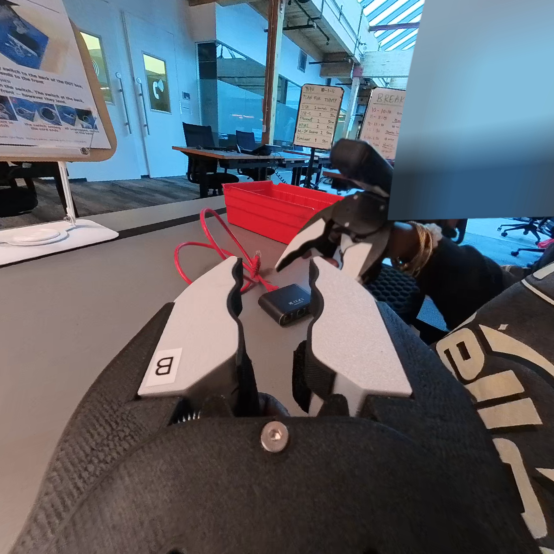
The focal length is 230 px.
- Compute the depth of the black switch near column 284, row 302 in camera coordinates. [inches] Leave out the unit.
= 12.6
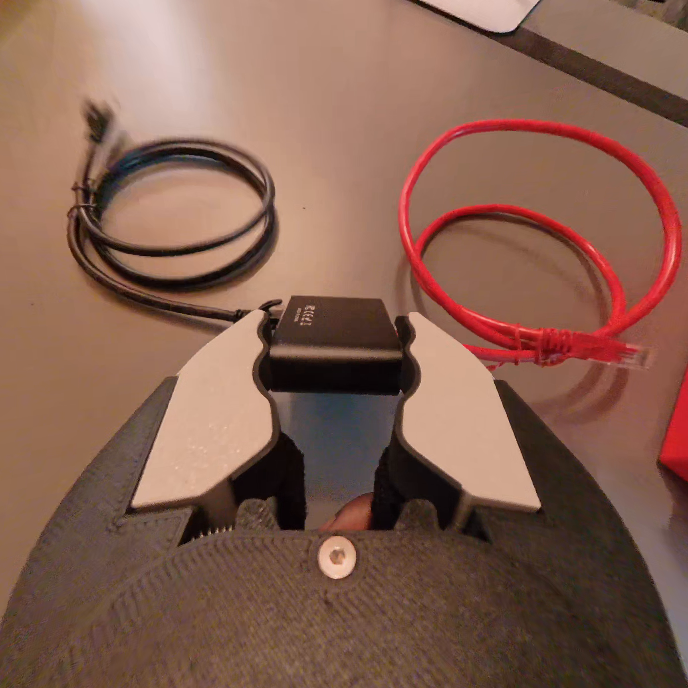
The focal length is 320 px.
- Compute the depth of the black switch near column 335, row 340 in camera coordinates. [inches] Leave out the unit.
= 4.7
